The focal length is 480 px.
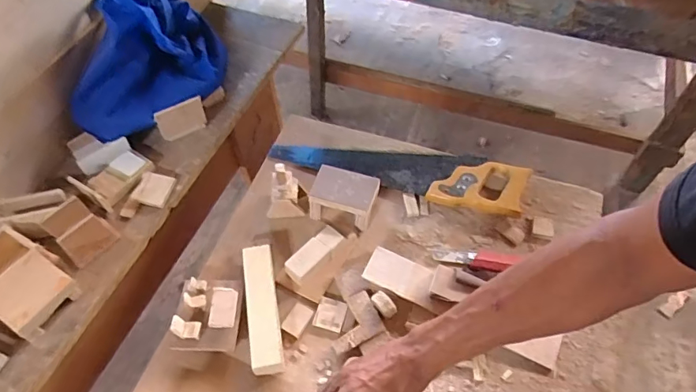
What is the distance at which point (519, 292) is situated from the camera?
44.0 centimetres

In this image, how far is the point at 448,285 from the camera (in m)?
0.61

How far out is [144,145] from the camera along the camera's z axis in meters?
0.78

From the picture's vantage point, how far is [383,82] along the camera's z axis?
169.8 cm

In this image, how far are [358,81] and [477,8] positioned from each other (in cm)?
52.5

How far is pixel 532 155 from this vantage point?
1791 mm

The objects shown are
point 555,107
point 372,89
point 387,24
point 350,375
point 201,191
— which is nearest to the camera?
point 350,375

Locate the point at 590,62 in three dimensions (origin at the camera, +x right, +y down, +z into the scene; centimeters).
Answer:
(101.1, -55.4, 199.3)

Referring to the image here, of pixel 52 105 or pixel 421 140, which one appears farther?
pixel 421 140

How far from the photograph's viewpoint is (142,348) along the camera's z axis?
1389mm

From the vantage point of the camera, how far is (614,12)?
1214mm

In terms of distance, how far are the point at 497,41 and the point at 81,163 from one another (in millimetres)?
1873

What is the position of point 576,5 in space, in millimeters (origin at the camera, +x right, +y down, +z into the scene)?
(587, -490, 1229)

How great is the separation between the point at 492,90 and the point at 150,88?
165.0 centimetres

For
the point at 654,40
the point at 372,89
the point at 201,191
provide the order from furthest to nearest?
the point at 372,89 → the point at 654,40 → the point at 201,191

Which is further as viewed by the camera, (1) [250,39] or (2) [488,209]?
(1) [250,39]

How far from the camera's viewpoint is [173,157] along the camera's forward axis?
2.522ft

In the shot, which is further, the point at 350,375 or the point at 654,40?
the point at 654,40

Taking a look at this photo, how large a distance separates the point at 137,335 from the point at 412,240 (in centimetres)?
103.7

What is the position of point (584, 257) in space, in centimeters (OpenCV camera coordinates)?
(19.9, 5.1, 40.2)

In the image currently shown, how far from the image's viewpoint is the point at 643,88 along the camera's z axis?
6.201 ft

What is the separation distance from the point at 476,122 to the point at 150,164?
134.2 cm

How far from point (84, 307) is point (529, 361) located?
57.8 cm
